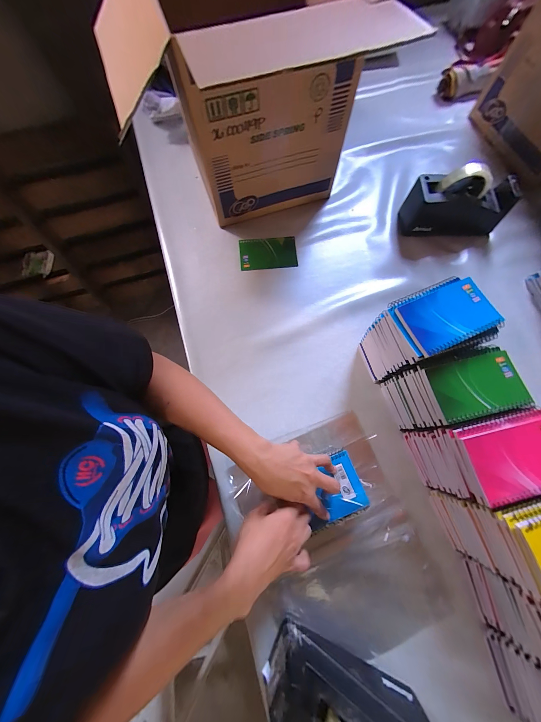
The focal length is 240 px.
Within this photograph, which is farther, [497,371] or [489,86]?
[489,86]

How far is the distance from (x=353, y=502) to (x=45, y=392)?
0.392 m

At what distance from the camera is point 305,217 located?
611mm

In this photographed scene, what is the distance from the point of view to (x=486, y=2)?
0.670m

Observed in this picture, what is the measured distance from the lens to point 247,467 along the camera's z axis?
28.9 centimetres

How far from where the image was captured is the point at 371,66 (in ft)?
2.030

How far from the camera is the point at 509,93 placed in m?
0.559

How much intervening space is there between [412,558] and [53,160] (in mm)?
1620

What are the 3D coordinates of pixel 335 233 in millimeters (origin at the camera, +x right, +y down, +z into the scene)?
(153, -300, 569)

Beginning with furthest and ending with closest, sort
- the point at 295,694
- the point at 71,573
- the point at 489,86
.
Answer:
the point at 489,86
the point at 295,694
the point at 71,573

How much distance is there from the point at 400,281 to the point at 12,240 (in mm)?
1440

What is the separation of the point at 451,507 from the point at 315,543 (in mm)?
219

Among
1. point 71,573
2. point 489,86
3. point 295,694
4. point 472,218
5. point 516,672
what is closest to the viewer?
point 71,573

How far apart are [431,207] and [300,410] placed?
48.7 centimetres

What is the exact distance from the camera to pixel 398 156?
624 millimetres

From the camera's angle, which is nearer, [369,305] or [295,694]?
[295,694]

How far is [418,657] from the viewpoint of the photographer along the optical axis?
14.05 inches

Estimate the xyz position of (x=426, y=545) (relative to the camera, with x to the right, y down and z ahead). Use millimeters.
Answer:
(253, 299, 394)

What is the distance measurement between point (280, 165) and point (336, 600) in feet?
2.531

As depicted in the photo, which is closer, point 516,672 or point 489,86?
point 516,672

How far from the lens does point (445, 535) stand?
0.402 metres

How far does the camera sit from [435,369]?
349mm

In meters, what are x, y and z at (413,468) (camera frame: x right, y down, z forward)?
(0.254, 0.190, 0.431)
